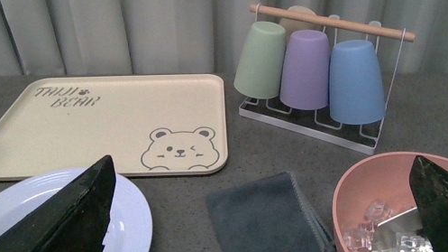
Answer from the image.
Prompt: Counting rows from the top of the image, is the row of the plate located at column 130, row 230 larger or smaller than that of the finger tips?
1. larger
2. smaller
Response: 1. larger

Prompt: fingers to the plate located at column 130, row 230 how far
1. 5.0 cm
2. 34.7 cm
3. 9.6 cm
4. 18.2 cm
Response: 2. 34.7 cm

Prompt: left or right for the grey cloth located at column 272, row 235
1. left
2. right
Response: 2. right

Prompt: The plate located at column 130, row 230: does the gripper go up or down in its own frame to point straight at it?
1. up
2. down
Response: 2. down

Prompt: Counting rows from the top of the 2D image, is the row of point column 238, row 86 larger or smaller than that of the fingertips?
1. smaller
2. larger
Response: 1. smaller

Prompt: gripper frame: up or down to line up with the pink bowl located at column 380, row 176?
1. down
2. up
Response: 1. down

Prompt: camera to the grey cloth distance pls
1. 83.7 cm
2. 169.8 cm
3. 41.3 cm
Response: 3. 41.3 cm

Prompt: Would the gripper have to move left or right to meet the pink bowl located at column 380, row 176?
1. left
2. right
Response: 2. right

